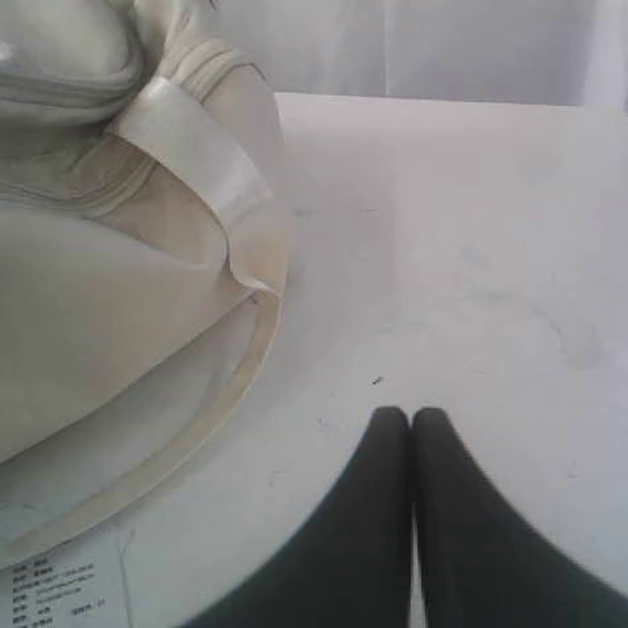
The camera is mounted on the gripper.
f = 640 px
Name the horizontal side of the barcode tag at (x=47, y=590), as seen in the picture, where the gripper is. right
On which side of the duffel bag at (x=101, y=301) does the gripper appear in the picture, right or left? right
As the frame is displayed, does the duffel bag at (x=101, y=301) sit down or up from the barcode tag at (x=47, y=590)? up
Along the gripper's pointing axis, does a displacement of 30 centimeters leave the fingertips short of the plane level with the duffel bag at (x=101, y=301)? Nope.
